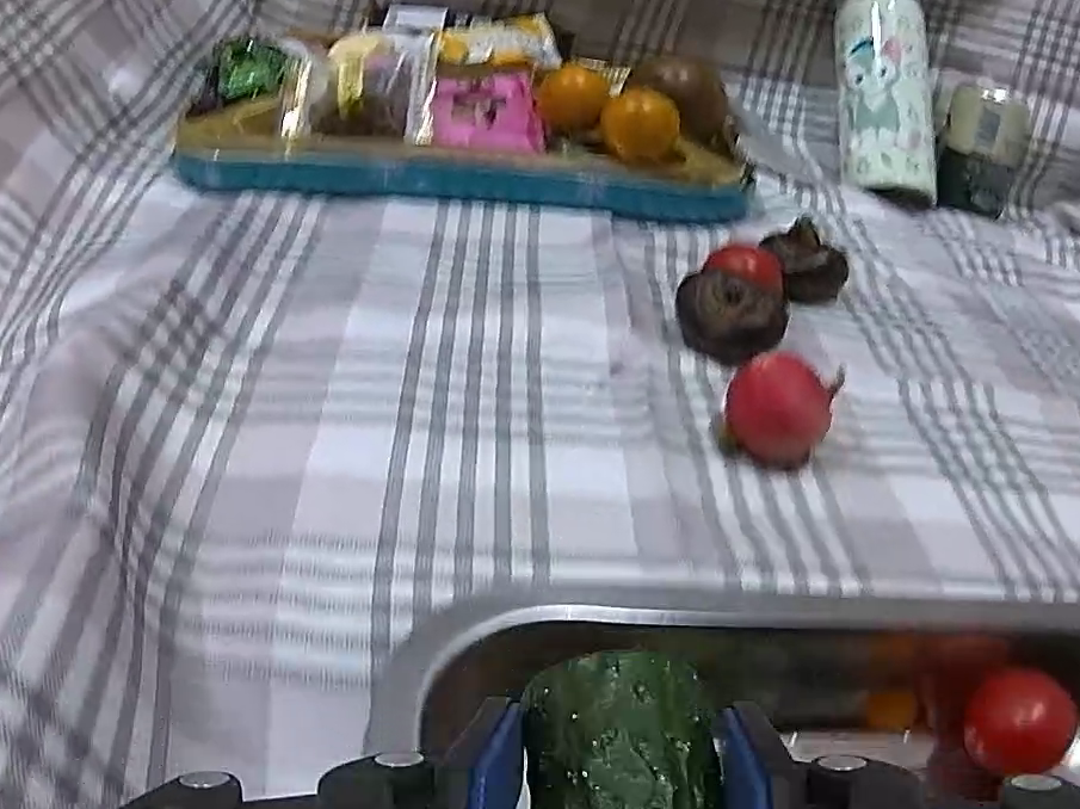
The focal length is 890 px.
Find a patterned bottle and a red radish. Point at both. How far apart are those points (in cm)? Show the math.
Patterned bottle: pixel (884, 81), depth ≈ 52.3 cm
Red radish: pixel (779, 409), depth ≈ 29.1 cm
Difference in the image plane ≈ 27.8 cm
Depth difference = 52.3 - 29.1 = 23.2 cm
Distance = √(difference in the image plane² + depth difference²) = √(27.8² + 23.2²) = 36.2 cm
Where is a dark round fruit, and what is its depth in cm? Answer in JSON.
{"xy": [729, 312], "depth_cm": 34.1}
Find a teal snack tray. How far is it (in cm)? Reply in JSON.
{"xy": [455, 171], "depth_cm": 40.2}
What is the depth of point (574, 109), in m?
0.41
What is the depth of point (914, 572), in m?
0.28
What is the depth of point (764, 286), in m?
0.35
